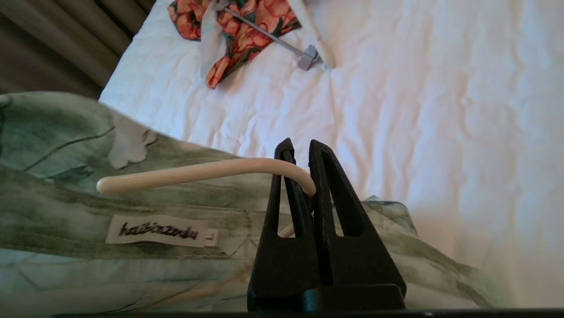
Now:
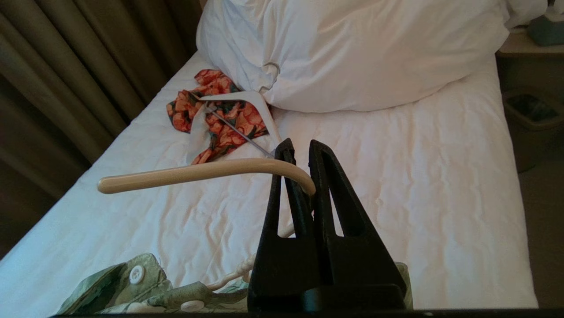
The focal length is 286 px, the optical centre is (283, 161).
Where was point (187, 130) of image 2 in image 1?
[198, 38]
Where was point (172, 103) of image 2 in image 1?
[174, 4]
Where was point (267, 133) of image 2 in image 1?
[298, 26]
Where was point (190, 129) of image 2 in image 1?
[200, 35]
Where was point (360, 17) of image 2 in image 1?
out of view
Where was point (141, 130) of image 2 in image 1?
[146, 45]
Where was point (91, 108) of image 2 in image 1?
[96, 32]
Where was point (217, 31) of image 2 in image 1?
out of view
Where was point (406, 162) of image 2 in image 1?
[510, 39]
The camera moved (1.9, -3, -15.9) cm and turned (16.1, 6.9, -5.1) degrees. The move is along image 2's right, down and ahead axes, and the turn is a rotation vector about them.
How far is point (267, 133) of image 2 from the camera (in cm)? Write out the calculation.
In image 1: (298, 26)
Lens distortion: small
Corrected for the turn = (298, 26) rotated by (-16.1, -6.9, 5.1) degrees = (271, 115)
Disparity in y = 115 - 133 = -18 px
Pixels from centre = 115 - 161 = -46 px
Depth = (focal length * move down - pixels from centre * move ahead) / disparity = (286 * (-3) - (-46) * (-15.9)) / (-18) = (-858 - 731.4) / (-18) = -1589.4 / (-18) = 88.3 cm
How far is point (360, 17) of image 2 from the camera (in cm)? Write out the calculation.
In image 1: out of view, so can't triangulate
Depth ~ 71.4 cm
